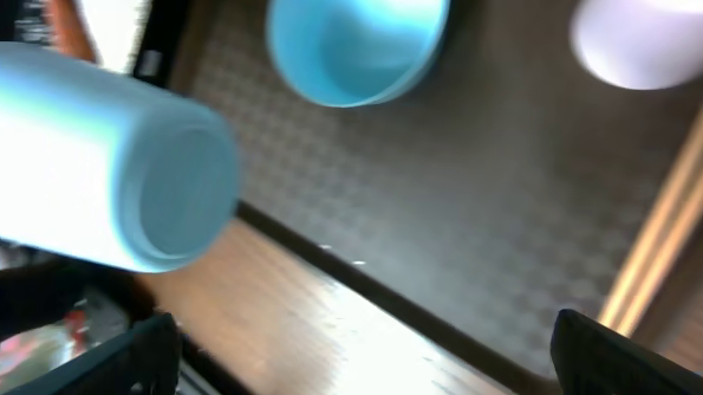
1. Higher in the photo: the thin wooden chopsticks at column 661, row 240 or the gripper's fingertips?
In the photo, the thin wooden chopsticks at column 661, row 240 appears higher than the gripper's fingertips.
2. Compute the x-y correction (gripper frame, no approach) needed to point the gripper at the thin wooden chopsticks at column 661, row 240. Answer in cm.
In gripper coordinates, pointing the fingers straight at the thin wooden chopsticks at column 661, row 240 calls for a shift of 17.1 cm right and 3.7 cm down.
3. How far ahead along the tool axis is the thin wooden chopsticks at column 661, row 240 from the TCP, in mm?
Ignoring sideways offset, the thin wooden chopsticks at column 661, row 240 is ahead of the fingertips along the tool axis by 116 mm.
